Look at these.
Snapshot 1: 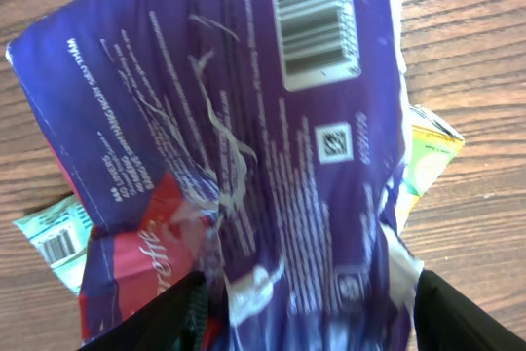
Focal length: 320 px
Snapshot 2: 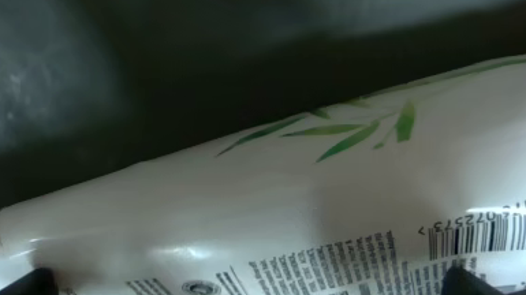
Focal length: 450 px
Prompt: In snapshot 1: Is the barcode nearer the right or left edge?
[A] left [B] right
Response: A

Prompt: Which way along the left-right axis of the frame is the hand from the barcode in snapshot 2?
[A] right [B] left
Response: B

